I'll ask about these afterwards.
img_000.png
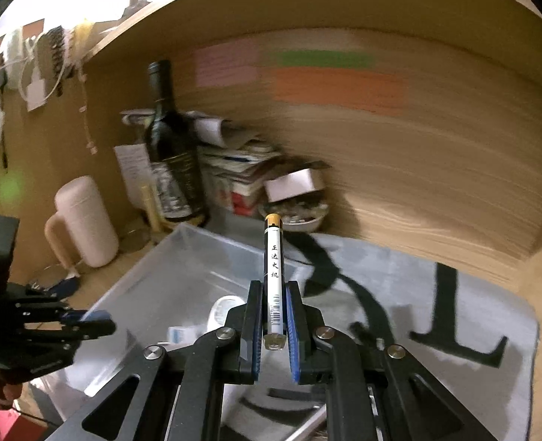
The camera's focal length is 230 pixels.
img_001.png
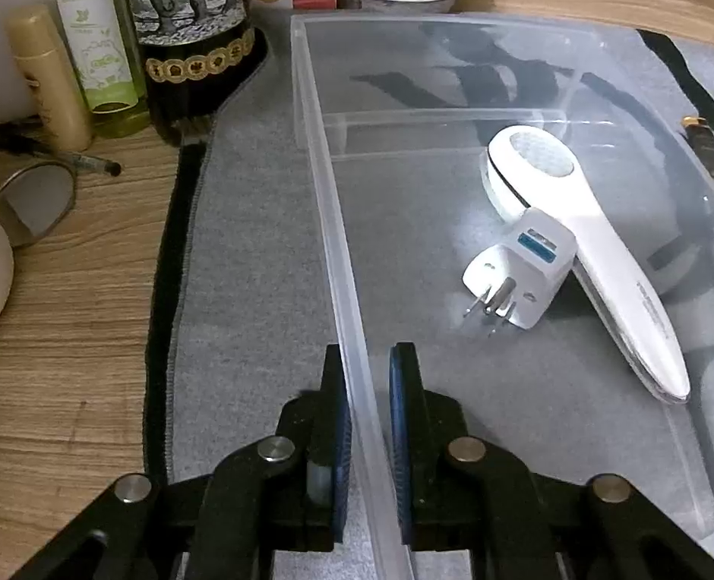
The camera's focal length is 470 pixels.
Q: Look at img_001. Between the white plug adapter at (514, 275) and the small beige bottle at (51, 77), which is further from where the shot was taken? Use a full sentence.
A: Given the small beige bottle at (51, 77) and the white plug adapter at (514, 275), the farther one from the lens is the small beige bottle.
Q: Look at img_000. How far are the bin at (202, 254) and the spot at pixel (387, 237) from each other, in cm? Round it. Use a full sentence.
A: Going straight from the bin at (202, 254) to the spot at pixel (387, 237) covers 31 cm.
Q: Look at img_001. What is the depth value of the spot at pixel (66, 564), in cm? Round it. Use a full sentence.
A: The depth at the spot at pixel (66, 564) is 5 cm.
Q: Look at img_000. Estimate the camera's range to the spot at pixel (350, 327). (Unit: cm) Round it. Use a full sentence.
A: From where the picture was taken, the spot at pixel (350, 327) is about 23 cm away.
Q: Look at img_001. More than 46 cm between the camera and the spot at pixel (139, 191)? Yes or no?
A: No
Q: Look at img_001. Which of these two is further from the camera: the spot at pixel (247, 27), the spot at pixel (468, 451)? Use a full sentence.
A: Of the spot at pixel (247, 27) and the spot at pixel (468, 451), the camera is farther from the spot at pixel (247, 27).
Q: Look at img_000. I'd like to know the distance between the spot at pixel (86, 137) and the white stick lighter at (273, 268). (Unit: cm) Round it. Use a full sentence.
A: Measured point to point, the spot at pixel (86, 137) and the white stick lighter at (273, 268) are 41 cm apart.
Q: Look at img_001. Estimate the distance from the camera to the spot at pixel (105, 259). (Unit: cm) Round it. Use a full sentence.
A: In camera coordinates, the spot at pixel (105, 259) has a depth of 22 cm.
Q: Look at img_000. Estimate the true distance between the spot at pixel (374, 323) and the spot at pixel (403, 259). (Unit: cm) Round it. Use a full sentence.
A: The Euclidean distance from the spot at pixel (374, 323) to the spot at pixel (403, 259) measures 13 cm.
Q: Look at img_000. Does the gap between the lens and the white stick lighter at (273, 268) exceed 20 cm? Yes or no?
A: No
